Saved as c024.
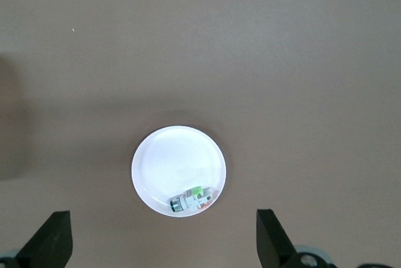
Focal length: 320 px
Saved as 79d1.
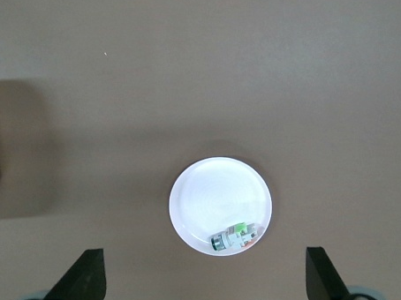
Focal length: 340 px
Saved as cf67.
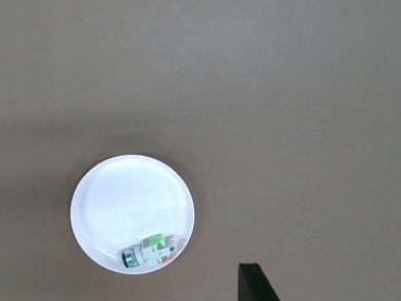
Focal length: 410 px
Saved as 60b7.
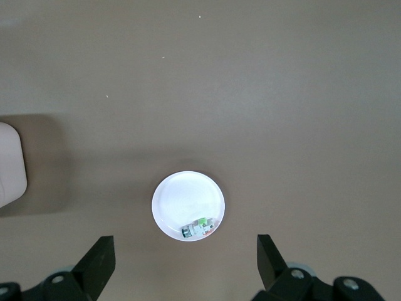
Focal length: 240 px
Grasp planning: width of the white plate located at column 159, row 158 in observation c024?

Roughly 0.184 metres.

